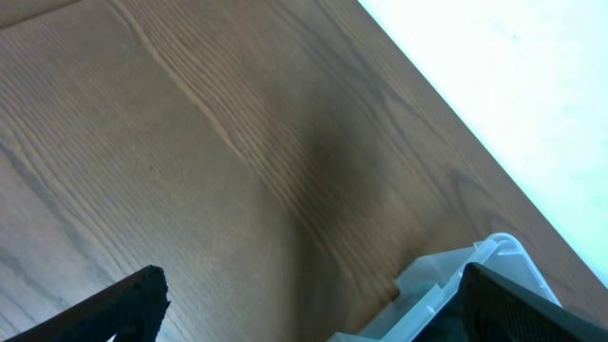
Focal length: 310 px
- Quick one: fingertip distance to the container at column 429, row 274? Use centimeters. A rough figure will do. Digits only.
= 35
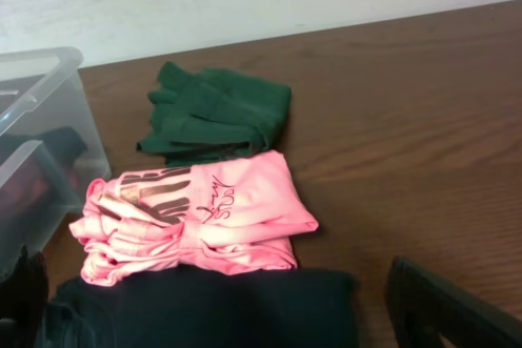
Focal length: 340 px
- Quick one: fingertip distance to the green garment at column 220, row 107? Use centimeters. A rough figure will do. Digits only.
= 25
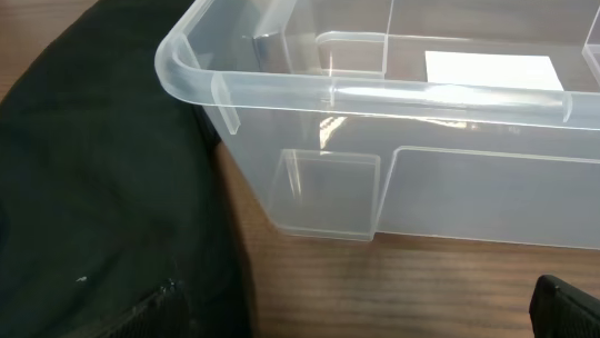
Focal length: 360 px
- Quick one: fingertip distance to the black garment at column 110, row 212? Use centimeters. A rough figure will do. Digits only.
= 19
